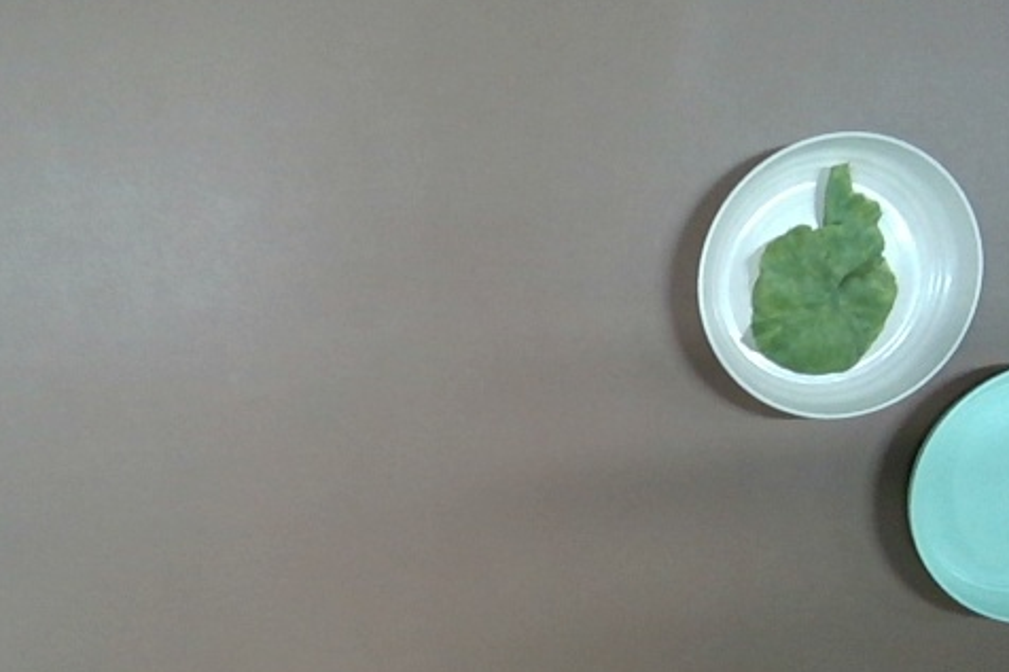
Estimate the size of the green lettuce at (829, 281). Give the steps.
Real size ≈ 11.7 cm
Opposite edges: (767, 357), (878, 224)
Size in the image = sqrt((878 - 767)^2 + (357 - 224)^2) = 173 px
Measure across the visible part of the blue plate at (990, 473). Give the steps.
Real size ≈ 17.7 cm
Opposite edges: (988, 382), (988, 615)
Size in the image = 615 - 382 = 233 px
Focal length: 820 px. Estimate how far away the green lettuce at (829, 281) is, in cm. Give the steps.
Depth = focal length * real size / size in the image = 820 * 11.7 / 173 = 55.5 cm
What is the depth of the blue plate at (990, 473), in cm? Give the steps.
Depth = focal length * real size / size in the image = 820 * 17.7 / 233 = 62.3 cm
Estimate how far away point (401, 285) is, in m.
0.60
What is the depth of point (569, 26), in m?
0.57
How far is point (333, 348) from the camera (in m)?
0.61
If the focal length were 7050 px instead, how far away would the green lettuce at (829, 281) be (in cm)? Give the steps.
Depth = focal length * real size / size in the image = 7050 * 11.7 / 173 = 476.8 cm
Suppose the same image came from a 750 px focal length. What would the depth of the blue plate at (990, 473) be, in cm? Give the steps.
Depth = focal length * real size / size in the image = 750 * 17.7 / 233 = 57.0 cm
